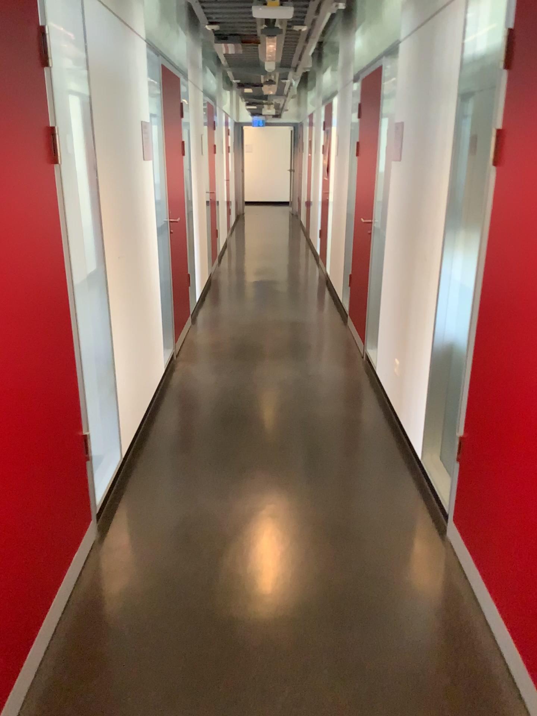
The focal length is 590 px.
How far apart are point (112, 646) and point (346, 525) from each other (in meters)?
1.08

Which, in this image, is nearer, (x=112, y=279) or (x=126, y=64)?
(x=112, y=279)

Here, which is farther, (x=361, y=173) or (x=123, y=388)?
(x=361, y=173)

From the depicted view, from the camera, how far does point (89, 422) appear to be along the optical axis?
8.15ft

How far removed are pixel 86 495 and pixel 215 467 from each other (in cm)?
82

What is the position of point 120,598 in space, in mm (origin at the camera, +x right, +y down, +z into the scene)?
(-536, 906, 2166)

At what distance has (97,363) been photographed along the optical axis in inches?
102

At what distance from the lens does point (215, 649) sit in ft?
6.38

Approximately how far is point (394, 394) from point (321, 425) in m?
0.49

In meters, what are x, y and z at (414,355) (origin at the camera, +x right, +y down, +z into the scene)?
(0.79, 0.03, 3.19)

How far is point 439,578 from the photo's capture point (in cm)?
226

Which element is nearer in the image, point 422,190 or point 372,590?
point 372,590

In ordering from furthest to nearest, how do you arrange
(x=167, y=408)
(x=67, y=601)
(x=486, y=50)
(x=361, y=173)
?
(x=361, y=173) → (x=167, y=408) → (x=486, y=50) → (x=67, y=601)

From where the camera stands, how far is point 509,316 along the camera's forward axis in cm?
198

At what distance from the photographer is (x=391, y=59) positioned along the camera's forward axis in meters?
3.69

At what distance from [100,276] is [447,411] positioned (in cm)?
170

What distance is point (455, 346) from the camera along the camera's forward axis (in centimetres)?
270

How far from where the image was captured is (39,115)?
5.96ft

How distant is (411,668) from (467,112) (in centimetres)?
209

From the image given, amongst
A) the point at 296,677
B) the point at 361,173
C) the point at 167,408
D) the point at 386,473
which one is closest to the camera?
the point at 296,677

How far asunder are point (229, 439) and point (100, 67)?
1975 millimetres

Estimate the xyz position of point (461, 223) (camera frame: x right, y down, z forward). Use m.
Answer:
(0.83, -0.54, 2.55)

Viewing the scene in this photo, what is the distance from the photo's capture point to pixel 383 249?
3875mm
